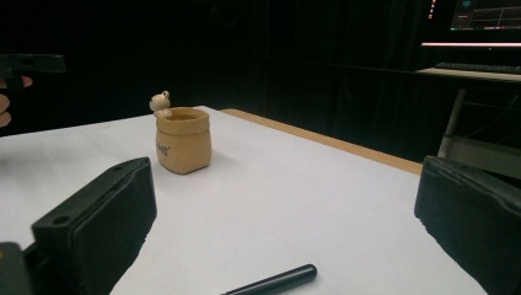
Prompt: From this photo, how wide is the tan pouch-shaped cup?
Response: About 74 millimeters.

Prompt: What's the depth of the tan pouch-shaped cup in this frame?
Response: 355 millimeters.

